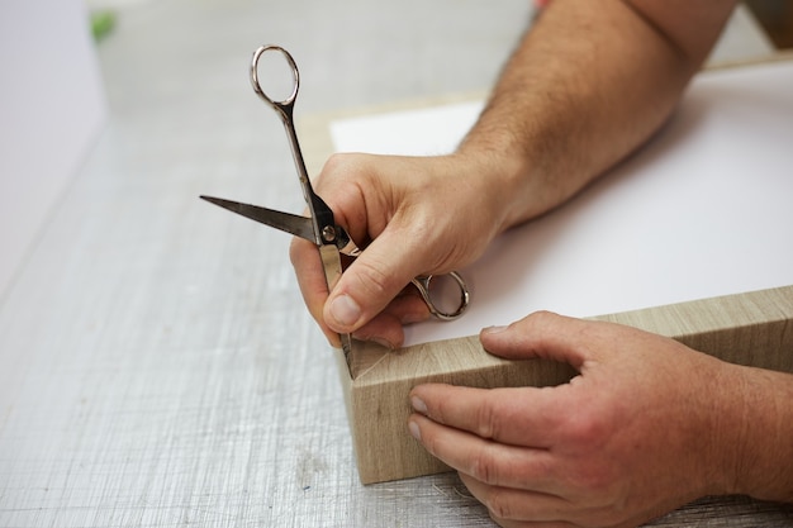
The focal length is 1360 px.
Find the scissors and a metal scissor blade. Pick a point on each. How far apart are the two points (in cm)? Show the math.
Scissors: pixel (319, 210), depth ≈ 63.5 cm
Metal scissor blade: pixel (270, 218), depth ≈ 63.0 cm
Difference in the image plane ≈ 2.3 cm
Depth difference = 63.5 - 63.0 = 0.5 cm
Total distance = √(difference in the image plane² + depth difference²) = √(2.3² + 0.5²) = 2.4 cm
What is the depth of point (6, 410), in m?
0.739
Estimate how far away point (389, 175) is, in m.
0.668
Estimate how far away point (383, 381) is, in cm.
63.8
